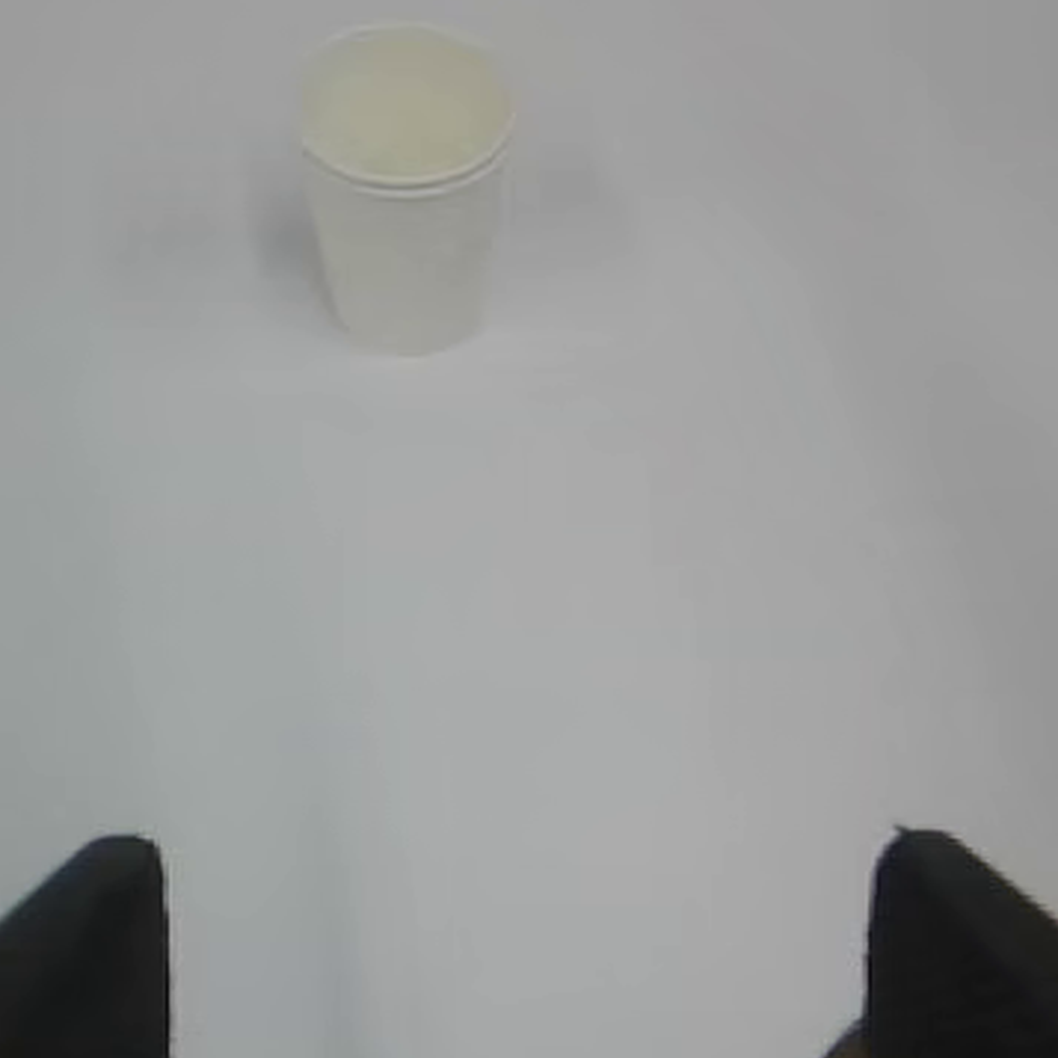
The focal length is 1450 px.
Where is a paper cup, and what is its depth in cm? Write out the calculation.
Pixel: (404, 105)
Edge pixels: (407, 28), (407, 351)
Apparent span = 351 - 28 = 323 px
True span ≈ 10.3 cm
Distance = focal length × true span / apparent span = 1450 × 10.3 / 323 = 46.2 cm
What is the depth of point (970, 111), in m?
0.578
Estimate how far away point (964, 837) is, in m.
0.407
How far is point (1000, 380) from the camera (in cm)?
50.0
